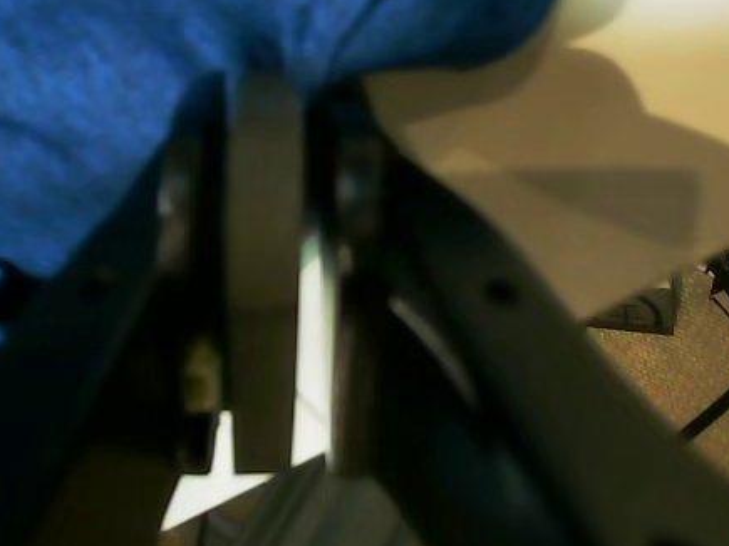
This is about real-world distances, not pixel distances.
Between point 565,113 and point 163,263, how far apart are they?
5.7cm

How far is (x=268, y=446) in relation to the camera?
0.337 ft

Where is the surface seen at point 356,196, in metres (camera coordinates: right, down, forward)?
(-0.001, -0.008, 0.092)

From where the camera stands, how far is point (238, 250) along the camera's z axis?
0.306 ft

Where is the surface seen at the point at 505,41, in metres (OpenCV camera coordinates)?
(0.016, -0.027, 0.107)

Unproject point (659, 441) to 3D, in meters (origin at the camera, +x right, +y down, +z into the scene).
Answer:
(0.020, 0.012, 0.067)

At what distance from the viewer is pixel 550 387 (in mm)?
71

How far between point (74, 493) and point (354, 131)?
1.95 inches

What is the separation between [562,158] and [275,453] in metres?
0.052

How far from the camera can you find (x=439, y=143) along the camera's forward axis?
11.7cm

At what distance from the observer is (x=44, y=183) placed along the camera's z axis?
0.140 meters

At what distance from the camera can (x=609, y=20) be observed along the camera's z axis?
10.8 cm

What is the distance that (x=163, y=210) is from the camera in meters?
0.090

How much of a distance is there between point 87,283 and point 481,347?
3.5 cm

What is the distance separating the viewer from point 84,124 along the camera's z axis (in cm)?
12.9

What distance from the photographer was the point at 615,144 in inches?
4.63
